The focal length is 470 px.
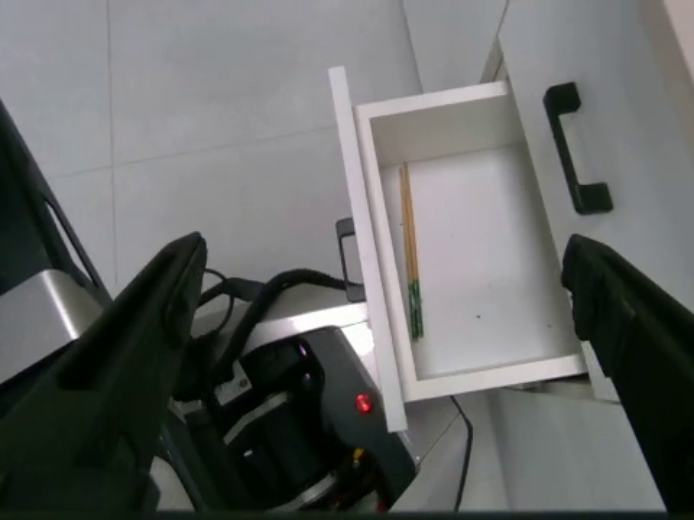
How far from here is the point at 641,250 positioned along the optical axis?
0.289 metres

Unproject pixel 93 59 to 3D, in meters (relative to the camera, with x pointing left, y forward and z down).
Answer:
(0.635, 1.188, -0.502)

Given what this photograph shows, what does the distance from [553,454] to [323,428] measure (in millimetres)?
345

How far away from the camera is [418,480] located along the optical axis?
26.68 inches

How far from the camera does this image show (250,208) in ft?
3.429

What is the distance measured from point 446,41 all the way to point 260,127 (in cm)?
52.7

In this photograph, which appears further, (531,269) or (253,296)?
(253,296)

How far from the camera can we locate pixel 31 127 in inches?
45.73

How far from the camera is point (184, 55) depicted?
115.8cm

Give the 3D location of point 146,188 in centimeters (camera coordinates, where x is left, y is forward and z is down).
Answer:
(45.8, 108.7, -16.3)

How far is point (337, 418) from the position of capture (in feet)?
2.366

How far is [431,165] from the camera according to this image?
0.597 metres

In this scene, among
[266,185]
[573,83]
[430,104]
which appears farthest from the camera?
[266,185]

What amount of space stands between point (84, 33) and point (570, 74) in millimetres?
1282

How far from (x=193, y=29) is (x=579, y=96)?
110.2cm

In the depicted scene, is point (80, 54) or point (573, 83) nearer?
point (573, 83)

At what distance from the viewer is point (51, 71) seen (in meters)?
1.195

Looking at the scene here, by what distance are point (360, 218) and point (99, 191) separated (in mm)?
874

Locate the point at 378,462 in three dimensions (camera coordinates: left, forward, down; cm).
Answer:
(-4.7, 71.1, 30.6)

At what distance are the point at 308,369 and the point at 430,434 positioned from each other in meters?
0.214

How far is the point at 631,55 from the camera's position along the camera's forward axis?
0.261m

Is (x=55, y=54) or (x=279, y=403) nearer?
(x=279, y=403)

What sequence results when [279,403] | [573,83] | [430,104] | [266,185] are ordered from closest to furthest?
[573,83] → [430,104] → [279,403] → [266,185]
